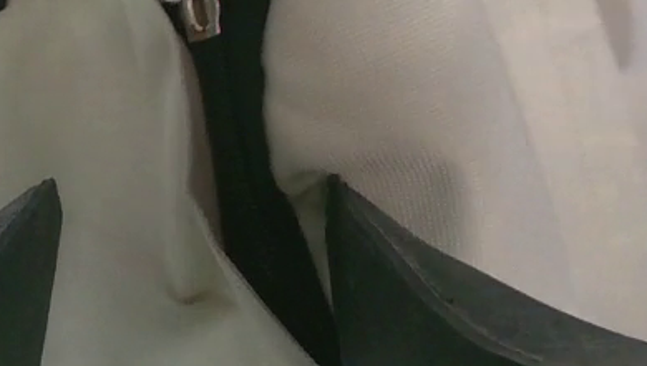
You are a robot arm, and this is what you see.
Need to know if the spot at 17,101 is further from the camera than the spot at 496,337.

yes

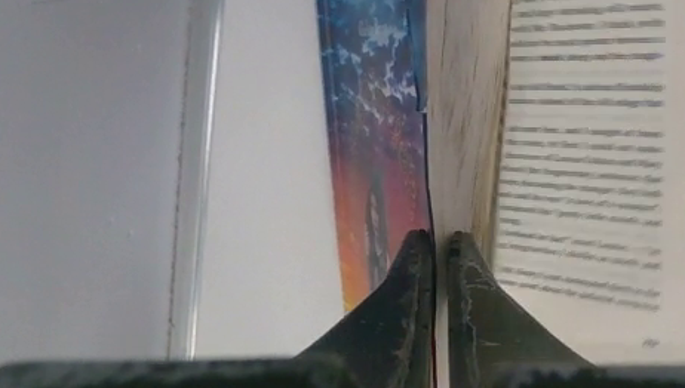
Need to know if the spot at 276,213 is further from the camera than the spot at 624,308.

yes

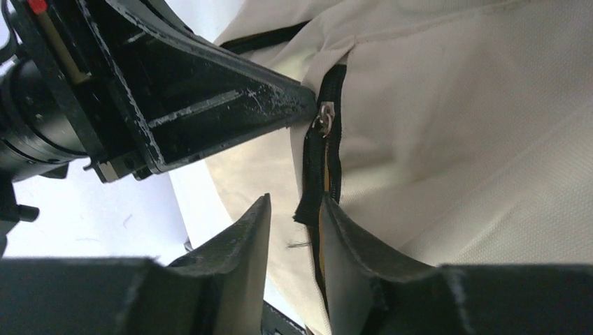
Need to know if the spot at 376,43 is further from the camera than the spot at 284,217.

no

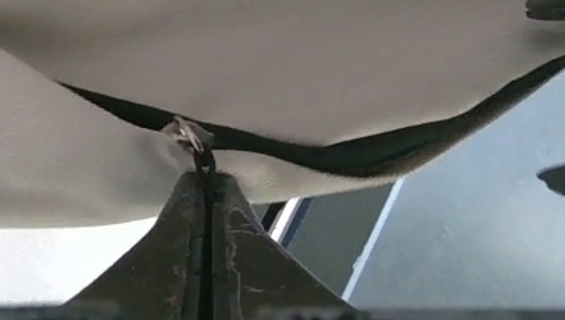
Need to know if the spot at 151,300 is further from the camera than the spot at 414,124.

no

